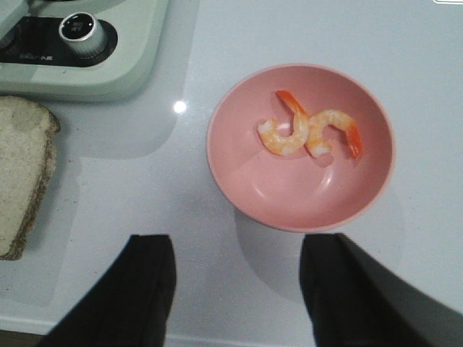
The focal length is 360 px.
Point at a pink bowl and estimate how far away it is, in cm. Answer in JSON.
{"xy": [299, 193], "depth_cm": 29.3}
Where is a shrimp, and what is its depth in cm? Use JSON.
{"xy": [280, 144], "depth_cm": 30.0}
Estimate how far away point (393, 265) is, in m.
0.281
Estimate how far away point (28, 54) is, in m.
0.306
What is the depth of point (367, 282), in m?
0.084
